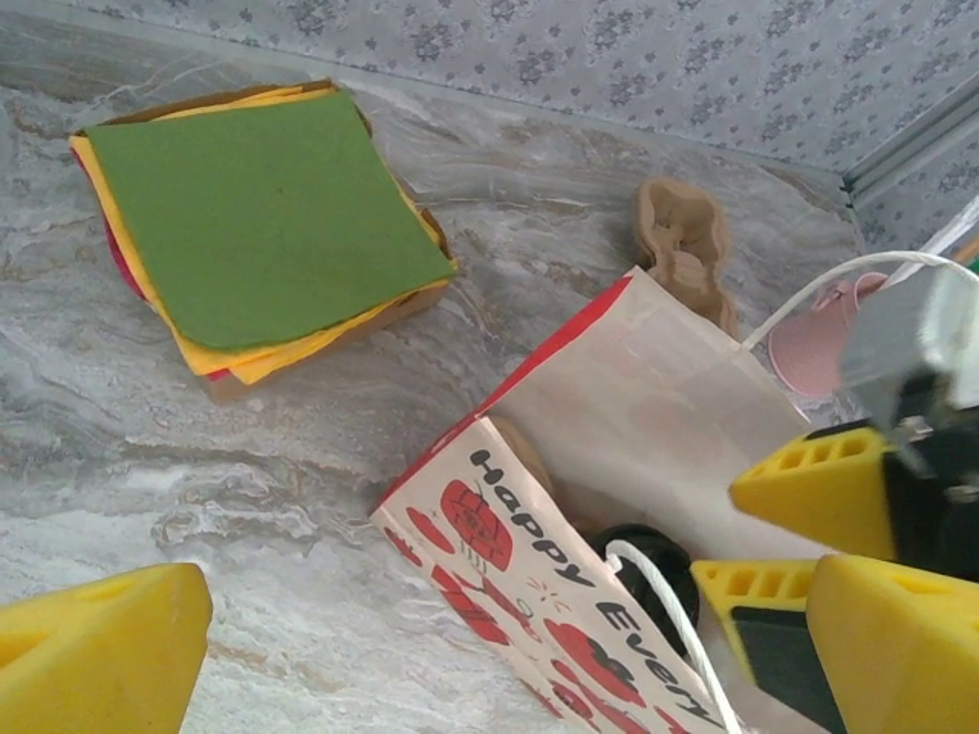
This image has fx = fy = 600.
gap between jaw tips and the bag at (x=520, y=566)? (in mm) Roughly is fine. -> 178 mm.
